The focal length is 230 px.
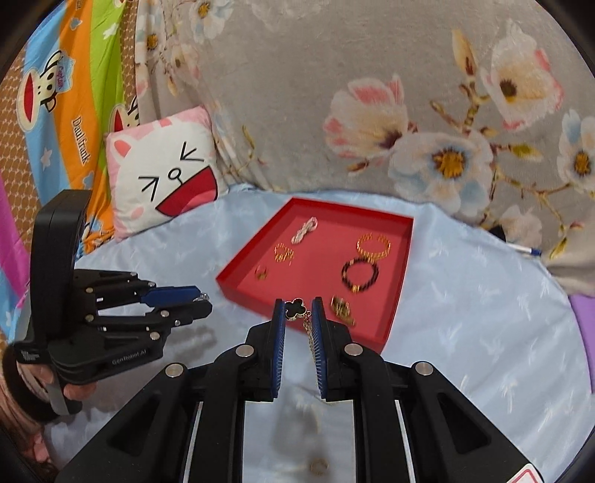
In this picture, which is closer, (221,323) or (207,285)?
(221,323)

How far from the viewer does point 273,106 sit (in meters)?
0.44

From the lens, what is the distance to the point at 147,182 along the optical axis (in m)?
0.49

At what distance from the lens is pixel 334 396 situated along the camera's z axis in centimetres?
6.6

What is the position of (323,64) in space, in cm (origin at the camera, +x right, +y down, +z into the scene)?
(4.6, -34.3, 32.2)

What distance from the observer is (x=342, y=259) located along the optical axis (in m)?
0.38

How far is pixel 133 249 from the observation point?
0.47 metres

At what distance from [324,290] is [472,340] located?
0.24 meters

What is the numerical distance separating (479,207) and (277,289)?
43.1 centimetres

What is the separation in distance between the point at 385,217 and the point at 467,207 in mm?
199

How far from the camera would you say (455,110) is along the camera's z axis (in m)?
0.26

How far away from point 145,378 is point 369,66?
1.936 ft

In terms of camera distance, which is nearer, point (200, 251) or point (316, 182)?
point (200, 251)

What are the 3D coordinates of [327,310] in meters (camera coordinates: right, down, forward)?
(0.039, 0.084, 0.309)

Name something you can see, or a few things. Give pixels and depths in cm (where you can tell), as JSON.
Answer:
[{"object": "cat-face pillow", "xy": [164, 167], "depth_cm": 50.8}, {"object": "black clover chain", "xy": [296, 308]}]

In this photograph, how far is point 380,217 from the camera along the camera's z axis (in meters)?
0.39

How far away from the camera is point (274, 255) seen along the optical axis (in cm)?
40.4

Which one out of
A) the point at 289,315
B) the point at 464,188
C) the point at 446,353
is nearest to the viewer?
the point at 289,315
